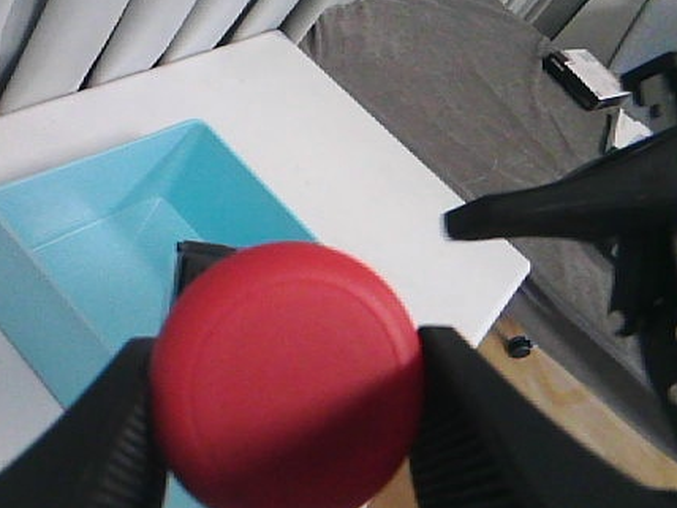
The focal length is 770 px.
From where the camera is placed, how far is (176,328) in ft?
0.343

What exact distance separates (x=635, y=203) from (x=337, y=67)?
3.112ft

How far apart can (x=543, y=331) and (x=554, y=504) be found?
103.3cm

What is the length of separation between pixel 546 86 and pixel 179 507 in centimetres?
112.8

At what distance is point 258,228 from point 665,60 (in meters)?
0.520

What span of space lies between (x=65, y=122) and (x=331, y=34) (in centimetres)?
52.1

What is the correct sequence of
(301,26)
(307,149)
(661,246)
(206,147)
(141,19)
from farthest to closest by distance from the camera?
(301,26) > (307,149) > (141,19) > (206,147) > (661,246)

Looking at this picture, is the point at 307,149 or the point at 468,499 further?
the point at 307,149

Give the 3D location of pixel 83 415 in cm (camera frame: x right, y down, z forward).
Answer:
(-3.1, 1.9, 9.5)

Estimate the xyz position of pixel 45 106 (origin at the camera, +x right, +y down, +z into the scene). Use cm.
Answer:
(-29.0, -14.5, 75.1)

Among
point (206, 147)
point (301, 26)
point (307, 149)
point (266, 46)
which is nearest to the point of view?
point (206, 147)

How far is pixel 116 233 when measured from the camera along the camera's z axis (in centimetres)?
69.4

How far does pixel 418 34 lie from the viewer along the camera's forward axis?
51.34 inches

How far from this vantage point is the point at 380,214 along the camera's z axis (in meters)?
0.934

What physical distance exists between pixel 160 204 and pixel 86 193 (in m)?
0.113

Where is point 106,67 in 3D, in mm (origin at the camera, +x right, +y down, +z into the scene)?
(-246, -198, 804)

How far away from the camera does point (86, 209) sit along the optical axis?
2.171 ft

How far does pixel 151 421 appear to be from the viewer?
0.342 feet

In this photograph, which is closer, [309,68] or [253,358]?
[253,358]

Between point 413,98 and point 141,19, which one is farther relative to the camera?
point 413,98

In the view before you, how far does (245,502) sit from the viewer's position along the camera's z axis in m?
0.104

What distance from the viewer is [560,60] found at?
1.433 meters

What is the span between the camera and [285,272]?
106mm
